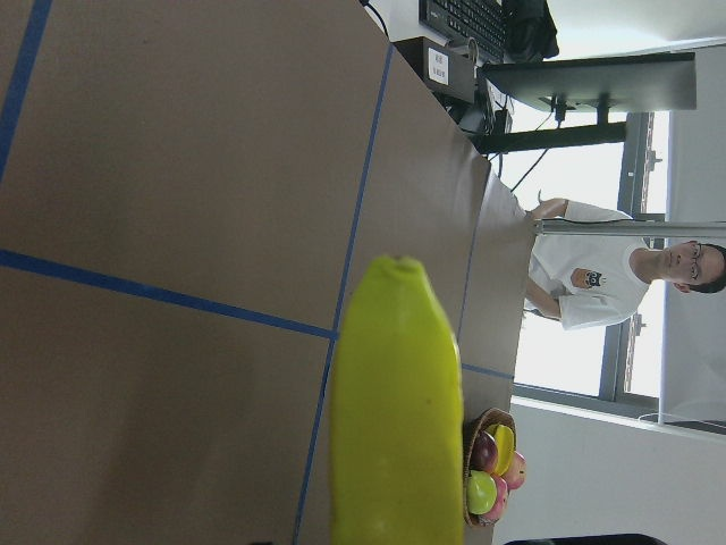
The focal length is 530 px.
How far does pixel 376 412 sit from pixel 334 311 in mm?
512

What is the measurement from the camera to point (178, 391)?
45.7cm

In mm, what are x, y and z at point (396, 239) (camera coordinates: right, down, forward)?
(48, -51, 755)

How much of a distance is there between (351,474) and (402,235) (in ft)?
2.132

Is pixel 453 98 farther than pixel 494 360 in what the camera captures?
No

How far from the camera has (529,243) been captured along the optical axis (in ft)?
4.288

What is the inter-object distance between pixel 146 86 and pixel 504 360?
1002 millimetres

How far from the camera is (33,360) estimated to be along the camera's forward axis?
354 millimetres

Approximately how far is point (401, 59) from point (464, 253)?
14.93 inches

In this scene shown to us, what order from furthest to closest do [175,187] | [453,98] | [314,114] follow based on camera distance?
1. [453,98]
2. [314,114]
3. [175,187]

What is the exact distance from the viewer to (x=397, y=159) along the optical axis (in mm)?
741

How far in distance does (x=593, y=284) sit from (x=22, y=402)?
6.820 ft

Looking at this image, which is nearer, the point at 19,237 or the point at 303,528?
the point at 19,237

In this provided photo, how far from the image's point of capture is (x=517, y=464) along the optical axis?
43.94 inches

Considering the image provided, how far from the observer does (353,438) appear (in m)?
0.133

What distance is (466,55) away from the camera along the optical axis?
3.497 feet

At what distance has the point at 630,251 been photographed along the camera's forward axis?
2090 millimetres

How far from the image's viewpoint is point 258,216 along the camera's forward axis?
0.522m

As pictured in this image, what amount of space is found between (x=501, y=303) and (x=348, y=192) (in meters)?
0.632

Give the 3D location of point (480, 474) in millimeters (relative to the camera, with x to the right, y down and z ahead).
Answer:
(219, 371, 981)

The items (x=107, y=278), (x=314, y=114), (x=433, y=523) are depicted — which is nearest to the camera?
(x=433, y=523)

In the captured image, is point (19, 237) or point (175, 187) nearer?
point (19, 237)

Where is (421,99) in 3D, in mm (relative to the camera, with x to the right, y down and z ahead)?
(87, -261, 785)
